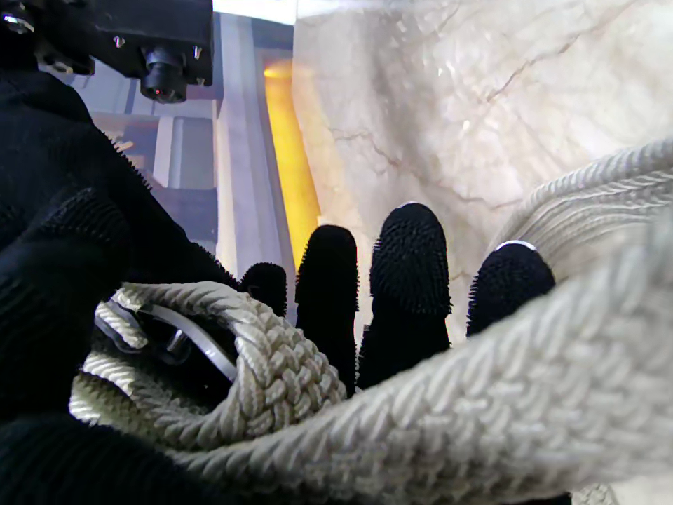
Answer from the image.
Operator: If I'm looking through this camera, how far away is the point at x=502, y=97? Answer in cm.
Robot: Around 21.3 cm.
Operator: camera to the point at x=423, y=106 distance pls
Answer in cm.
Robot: Around 29.2 cm.
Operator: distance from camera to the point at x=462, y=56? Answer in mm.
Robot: Around 243 mm.
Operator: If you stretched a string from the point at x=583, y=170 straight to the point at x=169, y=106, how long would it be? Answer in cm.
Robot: Around 76.1 cm.
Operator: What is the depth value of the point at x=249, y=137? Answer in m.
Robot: Around 0.735 m.
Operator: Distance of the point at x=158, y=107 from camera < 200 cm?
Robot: Yes.
